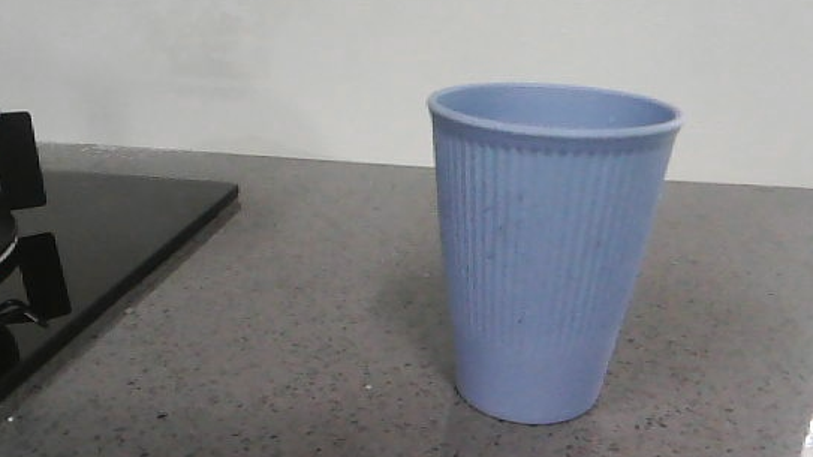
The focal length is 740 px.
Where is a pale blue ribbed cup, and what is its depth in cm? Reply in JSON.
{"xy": [551, 249], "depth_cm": 22.4}
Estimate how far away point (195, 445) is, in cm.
24.5
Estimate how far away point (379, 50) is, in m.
0.538
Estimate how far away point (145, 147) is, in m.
0.578
